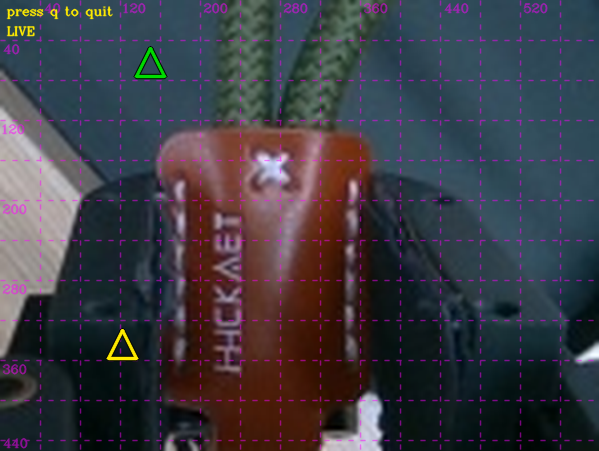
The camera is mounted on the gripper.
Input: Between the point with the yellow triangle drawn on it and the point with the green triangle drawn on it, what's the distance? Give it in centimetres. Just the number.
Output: 18.6
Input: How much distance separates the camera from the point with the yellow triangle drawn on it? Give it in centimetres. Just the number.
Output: 7.5
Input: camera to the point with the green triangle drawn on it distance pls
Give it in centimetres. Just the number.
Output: 24.9
